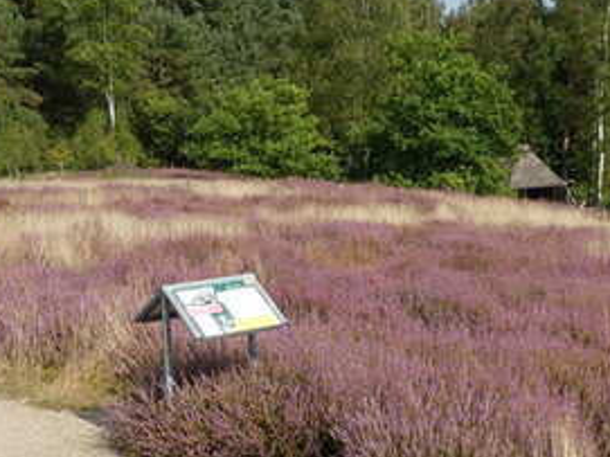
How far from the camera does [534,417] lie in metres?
4.73

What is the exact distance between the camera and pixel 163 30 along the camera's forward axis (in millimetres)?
63775

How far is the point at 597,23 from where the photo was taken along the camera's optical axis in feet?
121

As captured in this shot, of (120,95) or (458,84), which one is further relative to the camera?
(120,95)

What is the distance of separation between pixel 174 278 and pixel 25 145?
41368mm

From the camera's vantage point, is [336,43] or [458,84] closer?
[458,84]

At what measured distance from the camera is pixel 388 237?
12.5 metres

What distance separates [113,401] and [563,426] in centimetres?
308

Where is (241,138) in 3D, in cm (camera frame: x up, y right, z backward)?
(389, -280, -3778)

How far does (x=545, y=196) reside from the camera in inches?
1876

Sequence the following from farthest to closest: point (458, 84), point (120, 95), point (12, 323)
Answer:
point (120, 95) → point (458, 84) → point (12, 323)

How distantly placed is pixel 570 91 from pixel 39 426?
39930 millimetres

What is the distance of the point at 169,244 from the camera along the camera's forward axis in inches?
440

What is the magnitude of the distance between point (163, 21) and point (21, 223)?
174ft

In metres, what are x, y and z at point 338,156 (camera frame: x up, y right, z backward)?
(3.35, 1.51, -41.31)

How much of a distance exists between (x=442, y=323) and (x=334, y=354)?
1902 millimetres

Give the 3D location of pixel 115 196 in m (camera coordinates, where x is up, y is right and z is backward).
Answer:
(0.74, -4.50, -20.22)

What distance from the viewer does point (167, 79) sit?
202 ft

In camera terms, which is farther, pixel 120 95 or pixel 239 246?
pixel 120 95

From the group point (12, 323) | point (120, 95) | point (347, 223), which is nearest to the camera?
point (12, 323)

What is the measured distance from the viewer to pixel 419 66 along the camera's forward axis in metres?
32.0

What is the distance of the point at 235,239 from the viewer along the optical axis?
11.3m

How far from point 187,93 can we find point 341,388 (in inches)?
2315
